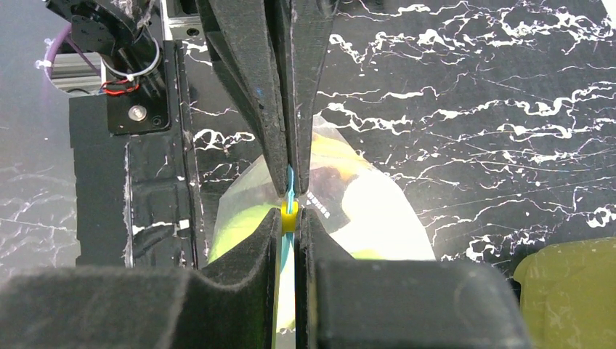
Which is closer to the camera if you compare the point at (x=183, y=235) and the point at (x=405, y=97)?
The point at (x=183, y=235).
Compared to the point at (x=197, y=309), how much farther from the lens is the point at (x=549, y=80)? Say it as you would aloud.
Forty-four centimetres.
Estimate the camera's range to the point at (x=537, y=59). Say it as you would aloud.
Forty-nine centimetres.
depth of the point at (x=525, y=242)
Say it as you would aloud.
Forty-one centimetres.
